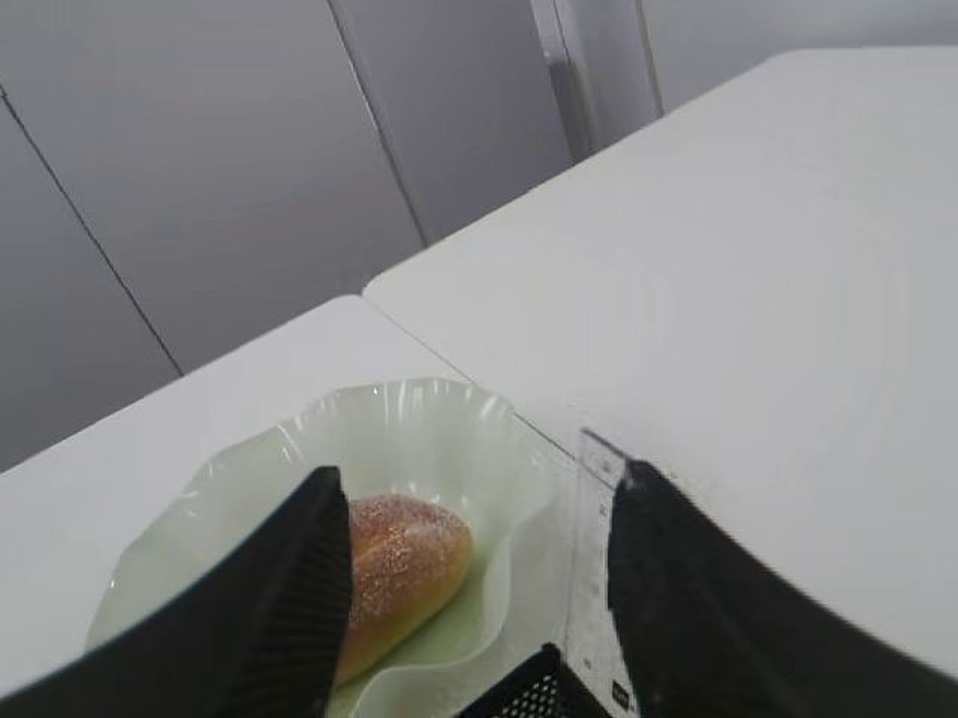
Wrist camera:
Checking alignment with the ruler: does the arm go left or right? Answer in JSON.
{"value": "right"}
How far is the ruler from the tool's pointing line, up or down, in the wrist camera image? (Unit: centimetres) Answer in JSON. Count up as positive.
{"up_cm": -17.9}
The ruler — how far ahead of the fingertips along the approach axis? (Unit: centimetres) Answer in JSON.
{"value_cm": 12.5}
